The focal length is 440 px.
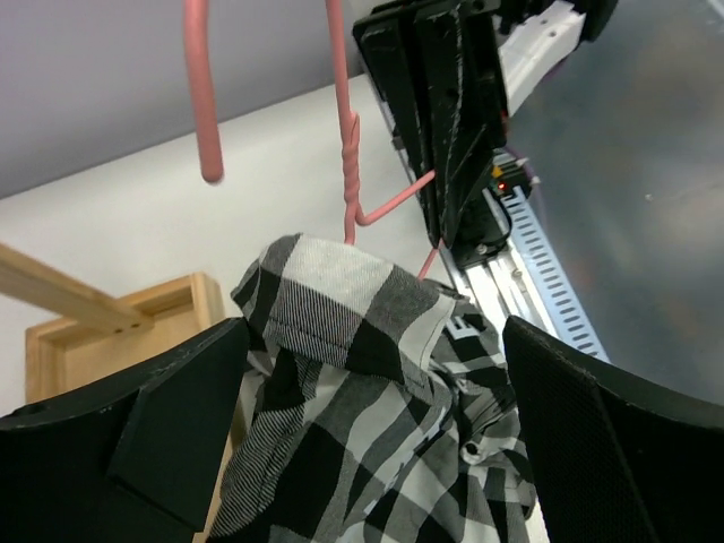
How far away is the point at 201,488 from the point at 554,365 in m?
0.092

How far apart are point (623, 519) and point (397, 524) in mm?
410

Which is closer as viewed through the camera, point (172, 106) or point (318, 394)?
point (318, 394)

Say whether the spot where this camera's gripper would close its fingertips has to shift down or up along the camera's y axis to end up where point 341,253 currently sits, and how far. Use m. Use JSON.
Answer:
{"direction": "up", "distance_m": 0.026}

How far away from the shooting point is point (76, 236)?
0.659 meters

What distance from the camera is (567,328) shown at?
51.4 centimetres

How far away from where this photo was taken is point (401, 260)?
1.888 ft

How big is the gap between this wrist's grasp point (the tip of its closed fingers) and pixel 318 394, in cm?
3.7

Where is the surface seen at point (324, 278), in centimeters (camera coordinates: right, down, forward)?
(-1.6, 0.2, 16.1)

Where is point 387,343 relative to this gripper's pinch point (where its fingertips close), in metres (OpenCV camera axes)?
(0.007, 0.010, 0.032)

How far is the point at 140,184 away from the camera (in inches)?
26.72

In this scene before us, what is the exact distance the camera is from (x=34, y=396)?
1.702ft

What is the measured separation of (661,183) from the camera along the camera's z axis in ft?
1.846

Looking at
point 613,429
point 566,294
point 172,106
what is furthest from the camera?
point 172,106

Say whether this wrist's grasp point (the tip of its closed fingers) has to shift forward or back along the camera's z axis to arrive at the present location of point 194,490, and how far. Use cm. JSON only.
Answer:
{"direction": "back", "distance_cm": 4.4}

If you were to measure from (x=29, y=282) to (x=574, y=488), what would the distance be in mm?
482

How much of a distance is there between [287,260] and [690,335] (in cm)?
51.8

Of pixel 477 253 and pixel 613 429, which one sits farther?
pixel 477 253

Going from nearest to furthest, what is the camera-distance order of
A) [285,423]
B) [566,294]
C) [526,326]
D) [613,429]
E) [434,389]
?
[613,429] → [526,326] → [285,423] → [434,389] → [566,294]

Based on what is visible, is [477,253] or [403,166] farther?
[403,166]

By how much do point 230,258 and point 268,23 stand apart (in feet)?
1.120

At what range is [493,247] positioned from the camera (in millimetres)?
553

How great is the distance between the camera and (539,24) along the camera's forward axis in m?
0.491

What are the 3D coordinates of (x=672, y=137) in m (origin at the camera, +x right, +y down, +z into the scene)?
(0.407, -0.180, 0.584)

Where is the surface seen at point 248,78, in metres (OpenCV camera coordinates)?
(-0.190, -0.308, 0.698)

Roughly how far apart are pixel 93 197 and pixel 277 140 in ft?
0.991

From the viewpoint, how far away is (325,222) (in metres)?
0.610
